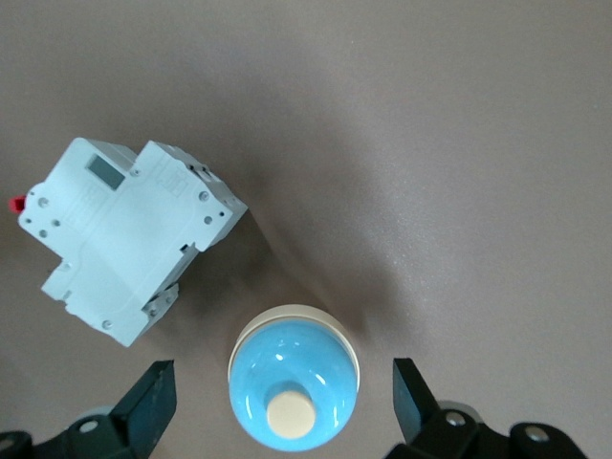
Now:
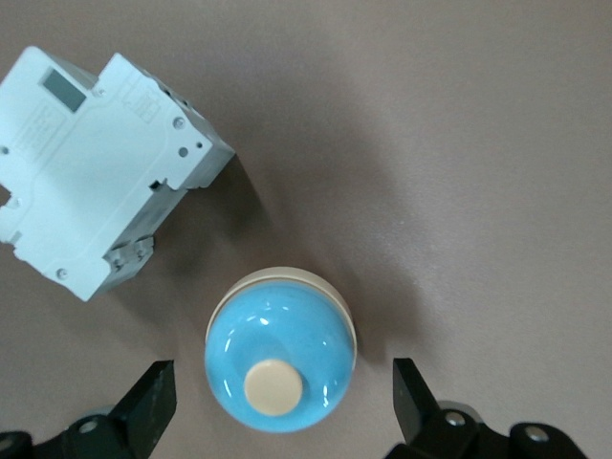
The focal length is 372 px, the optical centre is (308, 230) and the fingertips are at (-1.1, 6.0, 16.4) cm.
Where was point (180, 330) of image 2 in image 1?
[204, 362]
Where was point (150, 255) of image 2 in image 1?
[176, 298]
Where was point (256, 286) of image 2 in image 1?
[271, 325]
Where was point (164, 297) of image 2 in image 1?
[189, 331]
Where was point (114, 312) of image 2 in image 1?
[145, 348]
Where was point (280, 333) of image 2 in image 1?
[293, 366]
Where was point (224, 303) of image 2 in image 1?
[243, 339]
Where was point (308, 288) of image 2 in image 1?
[316, 324]
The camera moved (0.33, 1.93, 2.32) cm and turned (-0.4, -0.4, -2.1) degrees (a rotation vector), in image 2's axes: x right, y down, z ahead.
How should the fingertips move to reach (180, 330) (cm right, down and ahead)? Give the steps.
Same point in image 1: (204, 362)
Lens distortion: small
Corrected for the turn = (204, 362) rotated by (0.4, 0.4, 2.1) degrees = (202, 355)
Parallax in y = 355 − 330 = 25 px
Pixels from centre = 355 − 230 = 125 px
Depth = (focal length × move down − pixels from centre × move ahead) ÷ parallax = (372 × 1.93 − 125 × 2.32) ÷ 25 = (717.96 − 290) ÷ 25 = 427.96 ÷ 25 = 17.1 cm
Right of the camera = (x − centre x) × depth ÷ focal length = (180 − 308) × 17.1 ÷ 372 = -5.9 cm
Down from the camera = (y − centre y) × depth ÷ focal length = (330 − 230) × 17.1 ÷ 372 = 4.6 cm
From the fingertips = (right, down, depth) − fingertips = (-5.9, 4.6, 17.1) − (-1.1, 6.0, 16.4) = (-4.8, -1.4, 0.7) cm
Between the fingers? maybe
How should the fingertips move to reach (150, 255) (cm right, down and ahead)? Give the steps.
Same point in image 1: (176, 298)
Lens distortion: small
Corrected for the turn = (176, 298) rotated by (0.4, 0.4, 2.1) degrees = (177, 290)
Parallax in y = 290 − 255 = 35 px
Pixels from centre = 290 − 230 = 60 px
Depth = (focal length × move down − pixels from centre × move ahead) ÷ parallax = (372 × 1.93 − 60 × 2.32) ÷ 35 = (717.96 − 139.2) ÷ 35 = 578.76 ÷ 35 = 16.5 cm
Right of the camera = (x − centre x) × depth ÷ focal length = (150 − 308) × 16.5 ÷ 372 = -7.0 cm
Down from the camera = (y − centre y) × depth ÷ focal length = (255 − 230) × 16.5 ÷ 372 = 1.1 cm
From the fingertips = (right, down, depth) − fingertips = (-7.0, 1.1, 16.5) − (-1.1, 6.0, 16.4) = (-5.9, -4.9, 0.1) cm
Between the fingers? no
